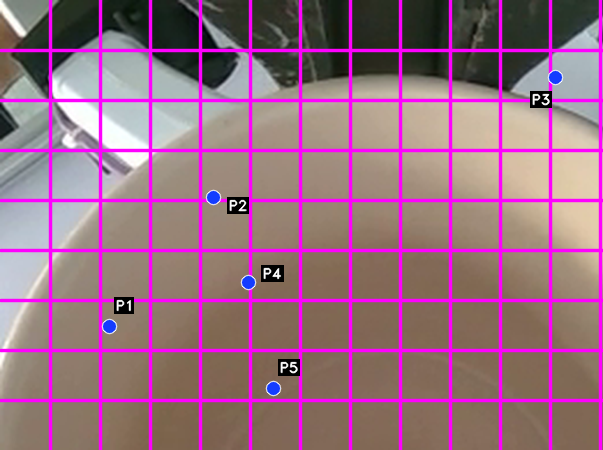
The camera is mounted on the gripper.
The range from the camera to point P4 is 12.5 cm.
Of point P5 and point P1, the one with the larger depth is point P5.
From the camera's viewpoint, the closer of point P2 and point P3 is point P2.
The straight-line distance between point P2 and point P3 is 75.2 cm.
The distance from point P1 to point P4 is 2.1 cm.
